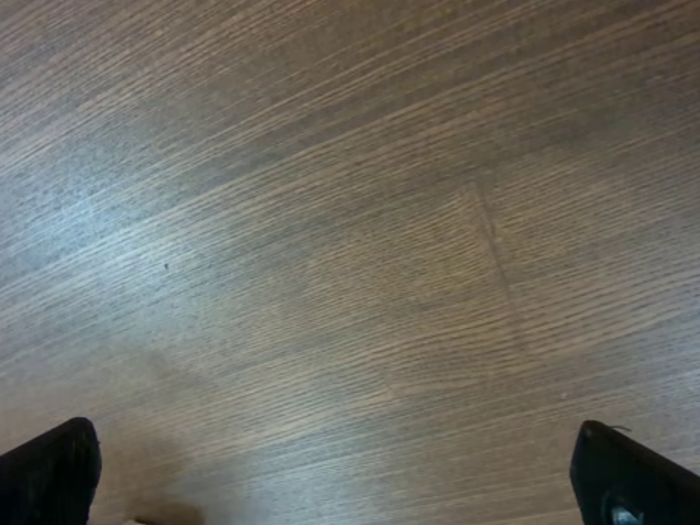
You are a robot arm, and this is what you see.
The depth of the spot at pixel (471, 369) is twenty-seven centimetres.
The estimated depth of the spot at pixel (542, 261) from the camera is twenty-five centimetres.
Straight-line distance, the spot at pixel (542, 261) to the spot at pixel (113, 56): twenty-four centimetres.
